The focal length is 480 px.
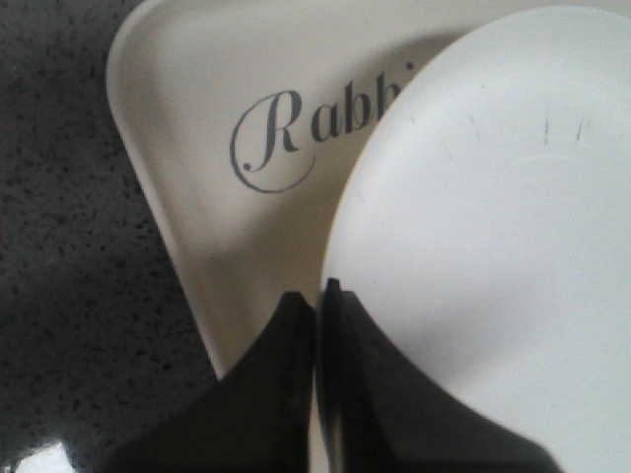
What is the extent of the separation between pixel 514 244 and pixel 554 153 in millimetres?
37

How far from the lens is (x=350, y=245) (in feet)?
0.479

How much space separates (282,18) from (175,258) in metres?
0.090

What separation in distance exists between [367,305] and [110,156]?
0.091m

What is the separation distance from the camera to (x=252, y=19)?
16.6 cm

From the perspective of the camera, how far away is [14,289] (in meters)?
0.136

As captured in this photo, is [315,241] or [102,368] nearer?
[102,368]

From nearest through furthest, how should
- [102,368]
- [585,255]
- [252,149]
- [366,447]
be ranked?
[366,447] < [102,368] < [252,149] < [585,255]

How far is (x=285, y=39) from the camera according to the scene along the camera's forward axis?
16.8 cm

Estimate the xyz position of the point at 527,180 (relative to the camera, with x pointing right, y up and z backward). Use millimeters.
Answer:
(75, 12, -172)

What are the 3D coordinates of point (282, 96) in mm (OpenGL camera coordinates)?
(-12, 40, -165)

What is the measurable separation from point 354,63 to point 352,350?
11.6cm

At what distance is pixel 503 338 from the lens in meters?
0.169

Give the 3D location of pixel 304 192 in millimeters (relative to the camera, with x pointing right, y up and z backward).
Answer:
(-4, 7, -163)

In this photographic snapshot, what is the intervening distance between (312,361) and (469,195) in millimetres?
85

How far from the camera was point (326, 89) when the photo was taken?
0.555 ft

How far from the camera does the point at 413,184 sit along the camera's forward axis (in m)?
0.155

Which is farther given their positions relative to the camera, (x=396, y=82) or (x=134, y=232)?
(x=396, y=82)

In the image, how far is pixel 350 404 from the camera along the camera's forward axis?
8.3cm

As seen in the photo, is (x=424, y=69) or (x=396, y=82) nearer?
(x=424, y=69)

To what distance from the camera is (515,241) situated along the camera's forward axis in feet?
0.560

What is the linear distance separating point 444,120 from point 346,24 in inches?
2.04

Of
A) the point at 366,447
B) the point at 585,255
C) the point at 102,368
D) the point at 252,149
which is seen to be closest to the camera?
the point at 366,447
